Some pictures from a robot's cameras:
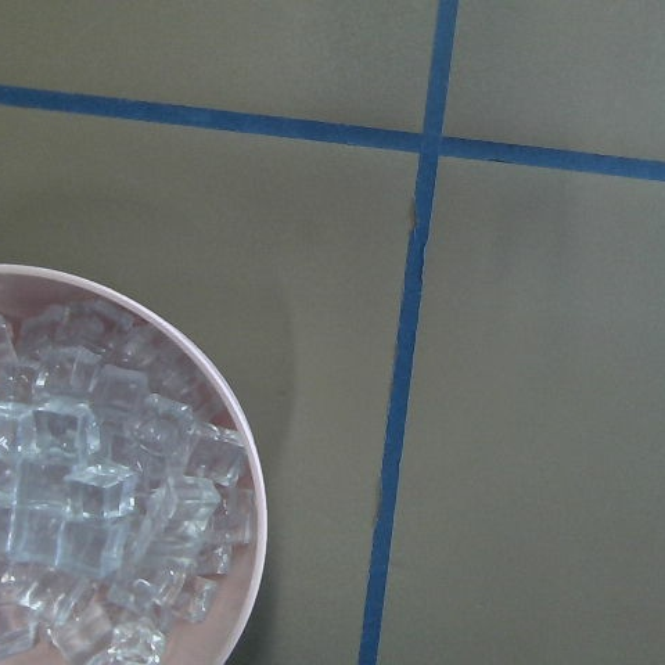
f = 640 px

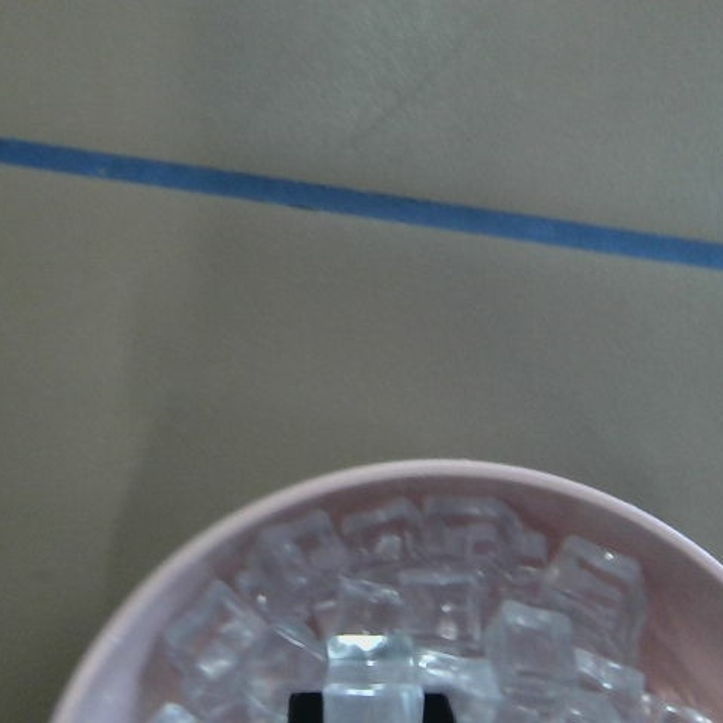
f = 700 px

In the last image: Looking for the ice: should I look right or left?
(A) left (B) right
(B)
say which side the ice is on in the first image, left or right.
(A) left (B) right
(A)
